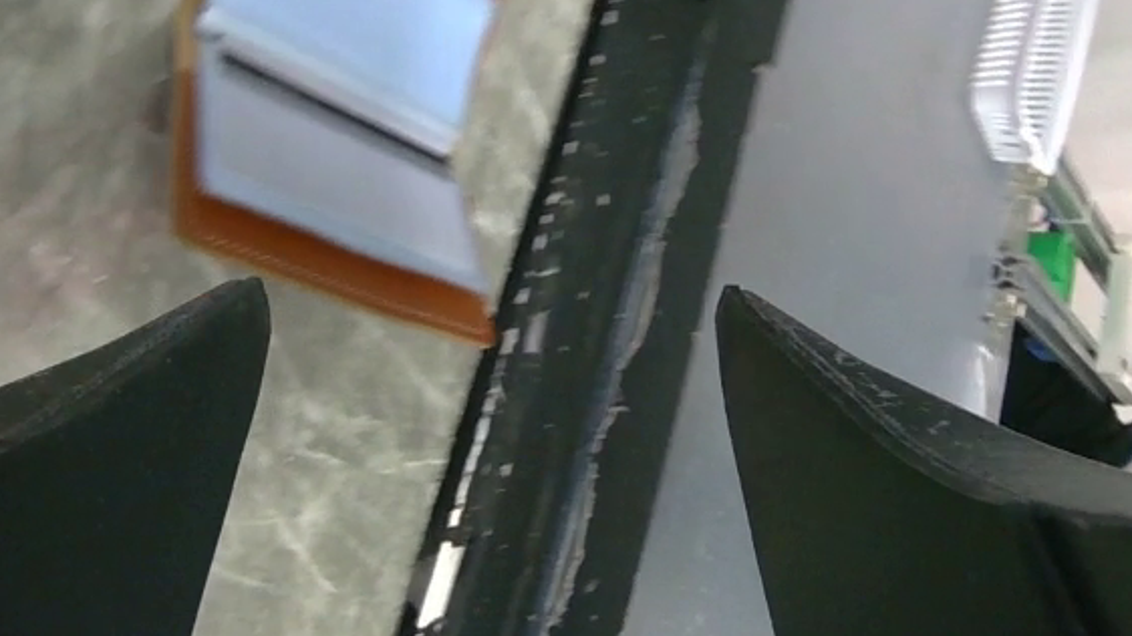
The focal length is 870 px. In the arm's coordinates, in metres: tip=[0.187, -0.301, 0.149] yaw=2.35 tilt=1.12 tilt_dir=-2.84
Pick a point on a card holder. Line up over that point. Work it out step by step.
Card holder: pixel (234, 232)
Where the gripper would land: (178, 273)
Error right in the picture ≈ -0.008 m (measured in the arm's xy plane; from this camera angle, the point appears right of the landing spot)
Error up in the picture ≈ 0.012 m
Picture right, in the arm's axes = (cos(yaw), sin(yaw)) = (cos(2.35), sin(2.35)) = (-0.703, 0.711)
Picture up, in the arm's axes = (-sin(yaw), cos(yaw)) = (-0.711, -0.703)
Move = error right × picture right + error up × picture up = -0.008 × (-0.703, 0.711) + 0.012 × (-0.711, -0.703) = (-0.003, -0.014) m
Goal = tip + move = (0.187, -0.301) + (-0.003, -0.014) = (0.184, -0.315) m
Distance to move = √((-0.003)² + (-0.014)²) = 0.014 m
Lined up before the move (within 0.02 m)? 0.014 < 0.02, so yes
